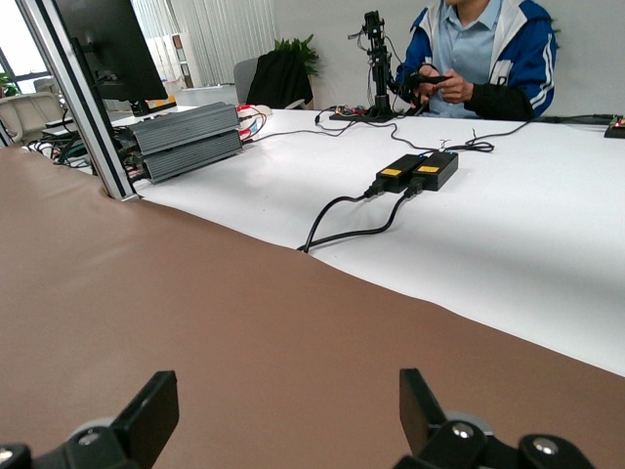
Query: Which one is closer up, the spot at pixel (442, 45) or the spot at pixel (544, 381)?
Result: The spot at pixel (544, 381).
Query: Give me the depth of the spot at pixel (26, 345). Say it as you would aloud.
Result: Sixteen inches.
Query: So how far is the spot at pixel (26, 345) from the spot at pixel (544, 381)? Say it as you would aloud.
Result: Twenty inches.
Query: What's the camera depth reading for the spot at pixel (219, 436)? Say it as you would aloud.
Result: Eleven inches.
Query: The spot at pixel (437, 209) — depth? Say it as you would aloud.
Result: Twenty-two inches.
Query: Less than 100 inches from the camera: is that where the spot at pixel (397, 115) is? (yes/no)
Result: Yes.
